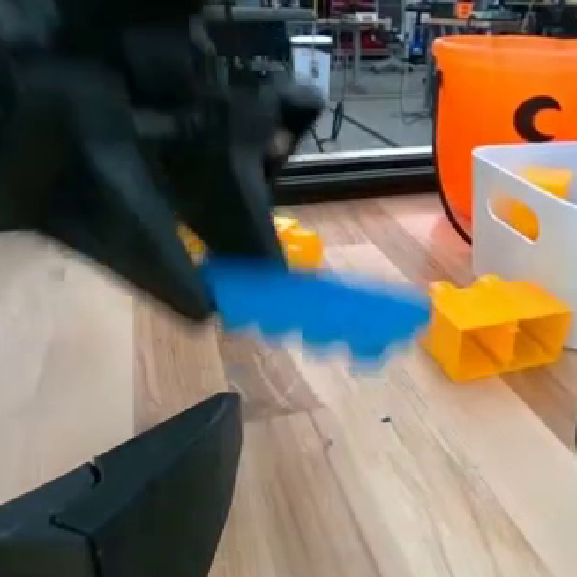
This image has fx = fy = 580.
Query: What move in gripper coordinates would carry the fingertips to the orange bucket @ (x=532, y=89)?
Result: Right: 10.8 cm; up: 6.7 cm; forward: 33.5 cm
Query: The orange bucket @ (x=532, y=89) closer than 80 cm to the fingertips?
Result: Yes
